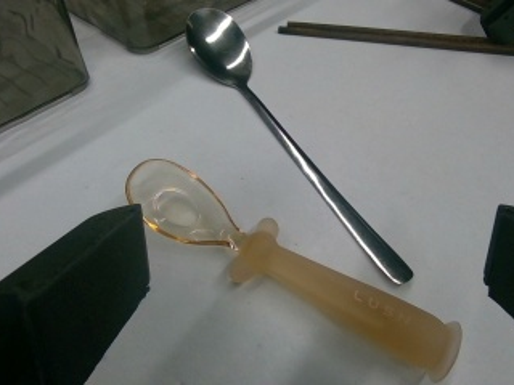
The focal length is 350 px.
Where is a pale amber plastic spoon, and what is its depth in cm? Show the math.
Position in the image: (185, 214)
Opposite edges: (129, 178), (454, 364)
Apparent span = √((454 − 129)² + (364 − 178)²) = 374 px
Real span ≈ 14.1 cm
Depth = focal length × real span / apparent span = 350 × 14.1 / 374 = 13.2 cm
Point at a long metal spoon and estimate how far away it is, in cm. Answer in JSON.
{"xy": [214, 36], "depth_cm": 19.3}
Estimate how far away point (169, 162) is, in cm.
15.7
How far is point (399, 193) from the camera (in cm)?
16.8
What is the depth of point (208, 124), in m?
0.176
